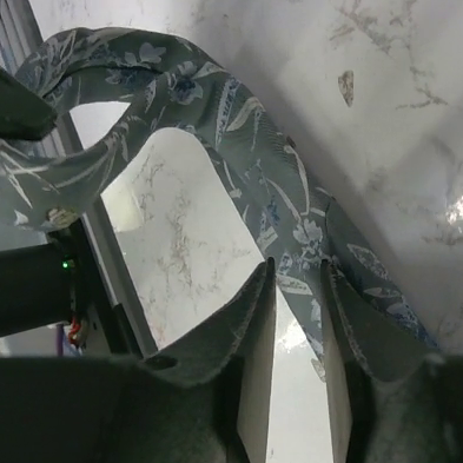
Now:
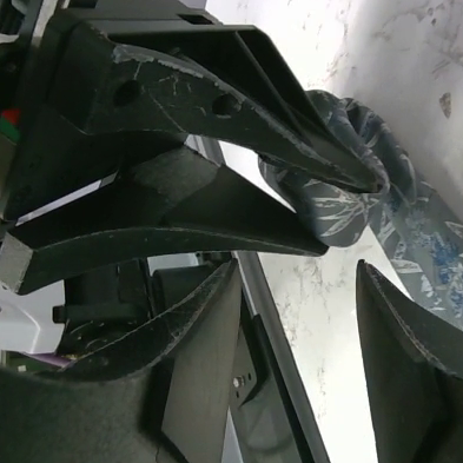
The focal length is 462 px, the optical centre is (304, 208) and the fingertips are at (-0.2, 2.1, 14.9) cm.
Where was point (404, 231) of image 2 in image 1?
[292, 247]
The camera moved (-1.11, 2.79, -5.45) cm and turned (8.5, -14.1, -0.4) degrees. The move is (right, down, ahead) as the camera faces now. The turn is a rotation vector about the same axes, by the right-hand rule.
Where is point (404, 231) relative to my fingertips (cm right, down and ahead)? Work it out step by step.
Same point in image 1: (292, 247)
Lens distortion: small
Without the rotation = (292, 247) rotated by (-8.5, 14.1, 0.4) degrees = (408, 320)
Disparity in y = 320 - 231 = 89 px
Pixels from centre = 320 - 208 = 112 px
Depth = (focal length * move down - pixels from centre * move ahead) / disparity = (462 * 2.79 - 112 * (-5.45)) / 89 = (1288.98 - (-610.4)) / 89 = 1899.38 / 89 = 21.3 cm
Right of the camera = (x - centre x) * depth / focal length = (404 - 304) * 21.3 / 462 = 4.6 cm
Down from the camera = (y - centre y) * depth / focal length = (231 - 208) * 21.3 / 462 = 1.1 cm
Offset = (right, down, depth) - fingertips = (4.6, 1.1, 21.3) - (-0.2, 2.1, 14.9) = (4.8, -1.0, 6.4) cm
If I closed now, would that point be between the fingertips? no
